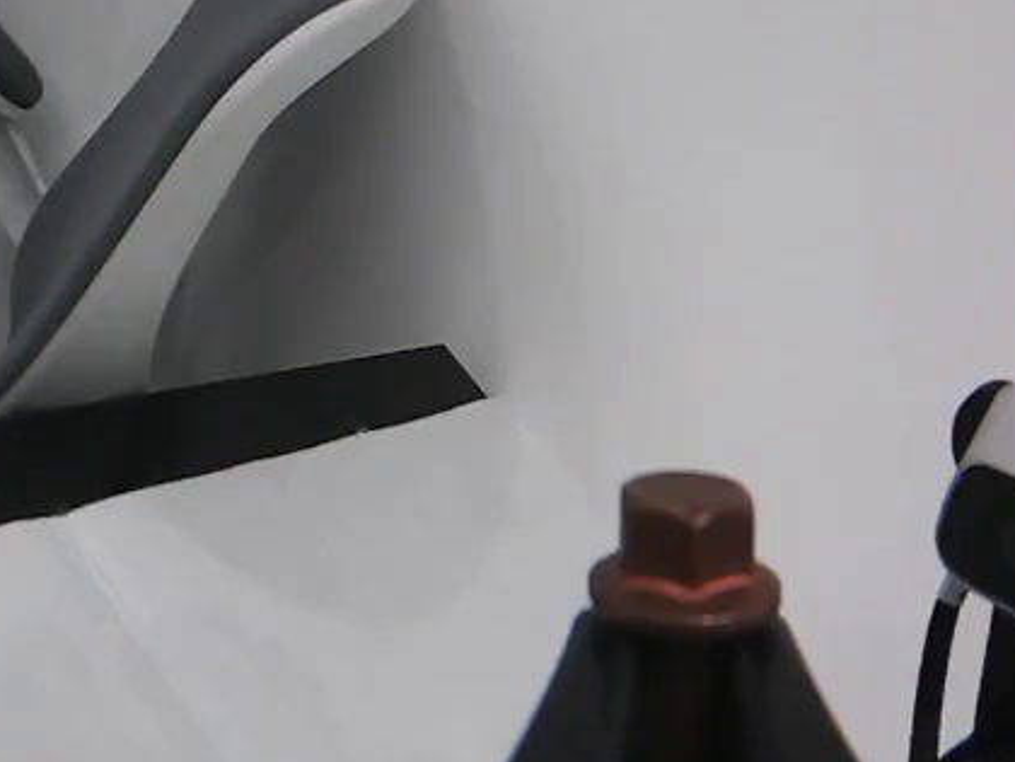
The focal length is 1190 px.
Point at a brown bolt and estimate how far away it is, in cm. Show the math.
Position in the image: (682, 572)
Endpoints: (685, 472), (685, 630)
Apparent span = 630 − 472 = 158 px
Physical span ≈ 1.5 cm
Distance = focal length × physical span / apparent span = 1190 × 1.5 / 158 = 11.3 cm
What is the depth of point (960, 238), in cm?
52.1
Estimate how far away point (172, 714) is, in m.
0.442
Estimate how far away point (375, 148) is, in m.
0.658
